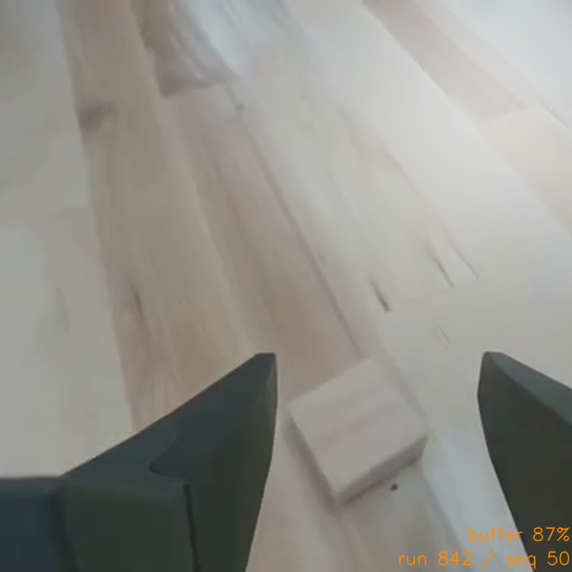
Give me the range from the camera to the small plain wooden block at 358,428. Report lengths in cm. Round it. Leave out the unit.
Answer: 15
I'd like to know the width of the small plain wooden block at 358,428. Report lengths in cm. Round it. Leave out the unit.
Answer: 3
